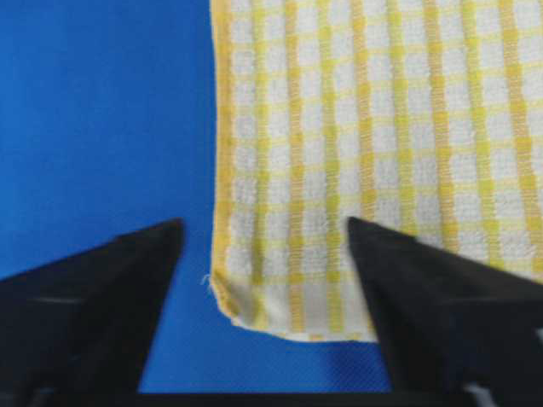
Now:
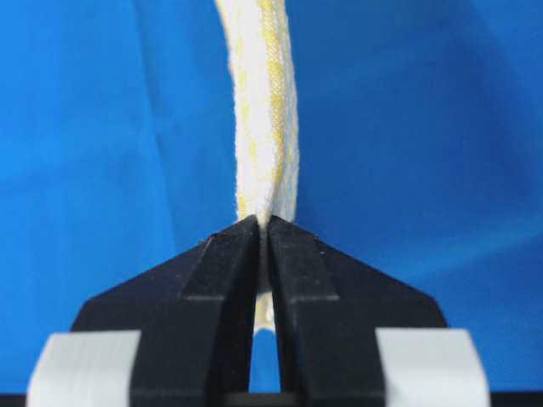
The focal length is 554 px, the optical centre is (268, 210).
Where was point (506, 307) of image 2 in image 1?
out of view
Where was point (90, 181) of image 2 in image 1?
out of view
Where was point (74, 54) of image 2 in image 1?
out of view
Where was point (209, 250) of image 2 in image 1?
on the gripper
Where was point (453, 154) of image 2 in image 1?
out of view
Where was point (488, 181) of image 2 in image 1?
out of view
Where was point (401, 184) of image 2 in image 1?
out of view
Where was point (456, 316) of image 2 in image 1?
out of view
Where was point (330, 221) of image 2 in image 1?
out of view
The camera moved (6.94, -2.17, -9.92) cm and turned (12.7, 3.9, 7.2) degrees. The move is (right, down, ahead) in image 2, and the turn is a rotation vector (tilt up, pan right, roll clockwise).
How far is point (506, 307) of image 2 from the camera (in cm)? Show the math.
Match in image 1: out of view, so can't triangulate
Depth by eye: about 26.3 cm
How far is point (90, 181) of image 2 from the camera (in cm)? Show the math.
Match in image 1: out of view, so can't triangulate
Depth by eye: about 34.3 cm
